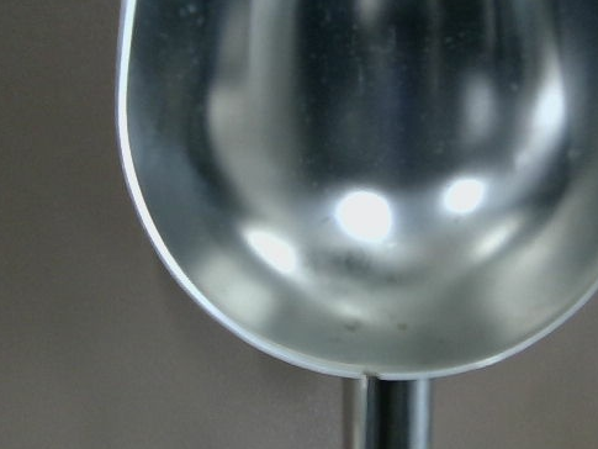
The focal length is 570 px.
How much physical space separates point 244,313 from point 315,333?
1.4cm

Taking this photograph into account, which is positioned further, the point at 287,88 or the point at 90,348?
the point at 90,348

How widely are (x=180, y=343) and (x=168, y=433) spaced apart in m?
0.032

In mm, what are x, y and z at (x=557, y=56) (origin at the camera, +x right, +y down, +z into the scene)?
(61, -40, 132)

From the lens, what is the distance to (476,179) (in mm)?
130

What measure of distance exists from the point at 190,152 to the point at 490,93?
0.232 feet

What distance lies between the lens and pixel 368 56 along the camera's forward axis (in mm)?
134

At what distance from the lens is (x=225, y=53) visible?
0.423ft

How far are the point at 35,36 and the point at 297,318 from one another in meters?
0.094

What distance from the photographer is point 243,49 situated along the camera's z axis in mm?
130

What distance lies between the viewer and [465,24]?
0.133 metres

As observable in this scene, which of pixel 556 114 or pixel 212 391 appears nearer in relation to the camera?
pixel 556 114

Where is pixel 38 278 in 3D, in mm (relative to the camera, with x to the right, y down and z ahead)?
(-71, 15, 161)

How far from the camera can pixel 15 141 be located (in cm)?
14.8

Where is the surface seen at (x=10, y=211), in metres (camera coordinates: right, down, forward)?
(-0.076, -0.003, 0.154)

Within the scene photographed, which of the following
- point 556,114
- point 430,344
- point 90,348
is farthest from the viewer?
point 90,348

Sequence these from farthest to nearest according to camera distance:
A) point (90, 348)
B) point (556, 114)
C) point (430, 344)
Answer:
point (90, 348), point (556, 114), point (430, 344)

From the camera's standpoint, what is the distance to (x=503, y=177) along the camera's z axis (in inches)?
5.11

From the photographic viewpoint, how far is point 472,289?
0.121 meters

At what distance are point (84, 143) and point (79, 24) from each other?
0.029 m

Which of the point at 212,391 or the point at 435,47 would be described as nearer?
the point at 435,47

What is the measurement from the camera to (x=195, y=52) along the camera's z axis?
0.415 feet

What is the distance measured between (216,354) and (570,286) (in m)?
0.103
